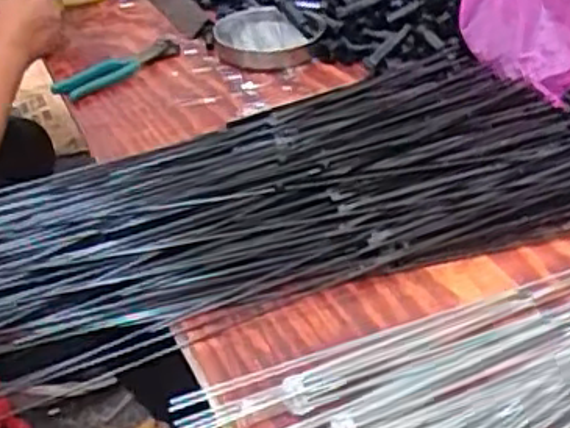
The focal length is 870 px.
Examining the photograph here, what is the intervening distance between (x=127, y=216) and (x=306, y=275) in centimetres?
15.2

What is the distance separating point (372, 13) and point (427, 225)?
41.2 centimetres

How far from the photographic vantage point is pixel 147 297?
646 mm

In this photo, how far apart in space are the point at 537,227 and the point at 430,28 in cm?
36.1

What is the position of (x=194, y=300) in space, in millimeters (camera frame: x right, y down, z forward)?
(-66, 63, 650)

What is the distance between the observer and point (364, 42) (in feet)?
3.25

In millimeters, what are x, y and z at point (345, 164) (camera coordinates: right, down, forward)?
(51, -41, 724)

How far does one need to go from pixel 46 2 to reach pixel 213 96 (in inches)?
8.95

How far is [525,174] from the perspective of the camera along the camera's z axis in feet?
2.37

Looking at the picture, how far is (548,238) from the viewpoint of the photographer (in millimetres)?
696

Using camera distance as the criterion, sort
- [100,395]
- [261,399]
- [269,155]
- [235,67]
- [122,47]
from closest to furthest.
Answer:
1. [261,399]
2. [269,155]
3. [235,67]
4. [122,47]
5. [100,395]

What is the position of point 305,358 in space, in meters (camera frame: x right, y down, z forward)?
(0.013, 0.093, 0.574)

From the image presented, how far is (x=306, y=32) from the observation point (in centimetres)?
98.8

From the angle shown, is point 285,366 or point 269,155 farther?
point 269,155

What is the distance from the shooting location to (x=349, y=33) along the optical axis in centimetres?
101.1

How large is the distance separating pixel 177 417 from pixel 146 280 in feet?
0.40

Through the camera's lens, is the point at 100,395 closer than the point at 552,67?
No

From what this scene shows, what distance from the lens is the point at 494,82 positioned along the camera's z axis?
0.81 metres

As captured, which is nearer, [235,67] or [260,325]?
[260,325]

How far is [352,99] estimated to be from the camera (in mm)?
840

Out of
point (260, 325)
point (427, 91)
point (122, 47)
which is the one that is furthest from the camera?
point (122, 47)

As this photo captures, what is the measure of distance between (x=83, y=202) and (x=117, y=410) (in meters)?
0.85

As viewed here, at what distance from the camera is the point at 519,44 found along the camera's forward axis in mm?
831
